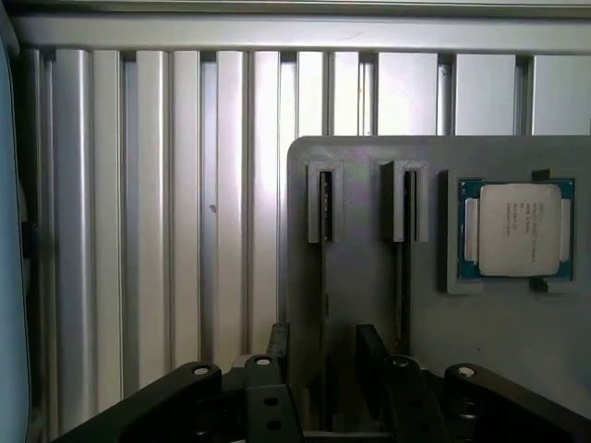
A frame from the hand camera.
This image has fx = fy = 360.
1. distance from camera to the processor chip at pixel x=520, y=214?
around 0.163m
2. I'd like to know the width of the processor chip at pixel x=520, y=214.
around 0.038m
